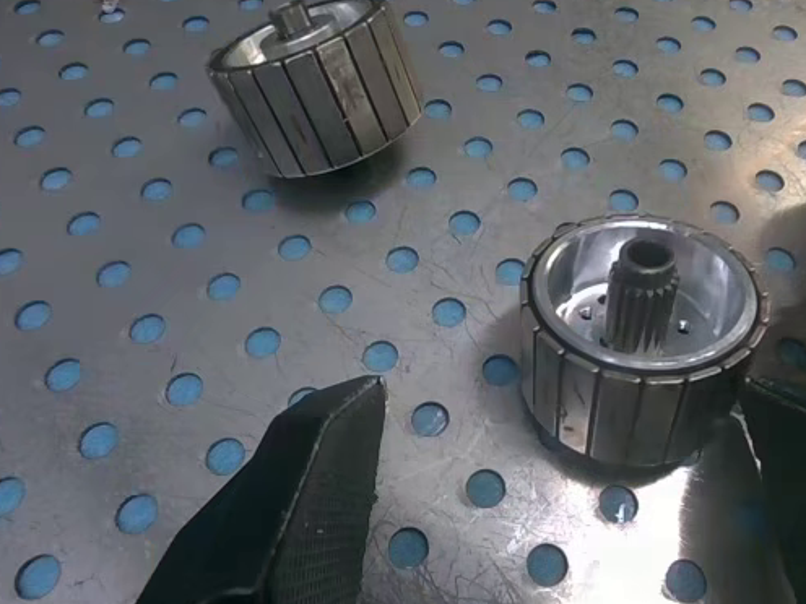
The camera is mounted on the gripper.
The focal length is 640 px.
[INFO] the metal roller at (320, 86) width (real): 34 mm.
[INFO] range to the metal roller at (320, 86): 110 mm.
